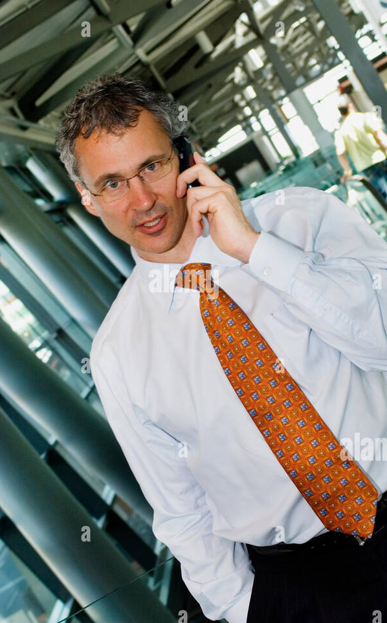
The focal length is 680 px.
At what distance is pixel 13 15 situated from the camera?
9.88 meters

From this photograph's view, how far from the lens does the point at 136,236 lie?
1.87 m

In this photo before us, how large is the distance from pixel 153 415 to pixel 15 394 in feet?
19.4

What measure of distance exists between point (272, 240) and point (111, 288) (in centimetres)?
1172

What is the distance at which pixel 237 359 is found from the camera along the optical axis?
1763 mm

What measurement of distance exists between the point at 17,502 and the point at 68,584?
0.98 m

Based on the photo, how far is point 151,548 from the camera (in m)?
9.47

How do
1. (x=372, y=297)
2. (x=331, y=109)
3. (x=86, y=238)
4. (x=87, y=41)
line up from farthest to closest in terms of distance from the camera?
(x=331, y=109) > (x=86, y=238) > (x=87, y=41) > (x=372, y=297)

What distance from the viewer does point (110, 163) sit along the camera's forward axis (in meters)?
1.82

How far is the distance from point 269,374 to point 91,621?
1.05 metres

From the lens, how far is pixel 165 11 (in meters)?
12.6

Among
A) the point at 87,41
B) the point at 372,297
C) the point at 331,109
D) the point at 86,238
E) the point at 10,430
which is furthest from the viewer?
the point at 331,109

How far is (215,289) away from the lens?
6.17ft

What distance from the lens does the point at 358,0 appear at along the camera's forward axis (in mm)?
11367

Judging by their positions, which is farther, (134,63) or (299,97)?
(299,97)

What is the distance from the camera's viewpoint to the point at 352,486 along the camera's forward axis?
1.68m

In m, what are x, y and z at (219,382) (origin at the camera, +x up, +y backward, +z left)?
(-0.19, -1.82, -0.07)

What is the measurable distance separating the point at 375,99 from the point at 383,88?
232mm

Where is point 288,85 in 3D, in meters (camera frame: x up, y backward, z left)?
(9.00, -26.97, -3.76)

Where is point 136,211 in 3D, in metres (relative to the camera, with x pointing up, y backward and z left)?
(0.27, -1.83, 0.15)

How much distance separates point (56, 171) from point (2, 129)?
394 cm

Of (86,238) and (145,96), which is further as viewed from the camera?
(86,238)

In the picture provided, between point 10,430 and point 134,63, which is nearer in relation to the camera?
point 10,430
